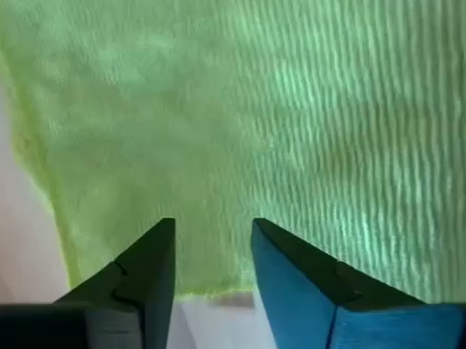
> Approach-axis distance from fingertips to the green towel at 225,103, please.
Close to 1.9 centimeters.
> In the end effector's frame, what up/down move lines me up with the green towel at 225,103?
Go 3.9 centimeters up.
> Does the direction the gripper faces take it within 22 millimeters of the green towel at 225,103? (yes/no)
No
